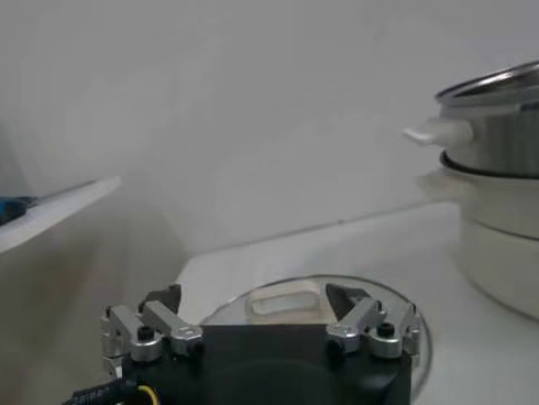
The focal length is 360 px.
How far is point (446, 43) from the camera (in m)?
0.612
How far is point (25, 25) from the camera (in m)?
0.710
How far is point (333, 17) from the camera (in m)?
0.626
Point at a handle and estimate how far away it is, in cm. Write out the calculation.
Location: (448, 132)
Opposite edges: (403, 133), (472, 133)
Size in the image = 472 - 403 = 69 px
Physical size ≈ 6.6 cm
Depth = focal length × physical size / size in the image = 360 × 6.6 / 69 = 34.4 cm
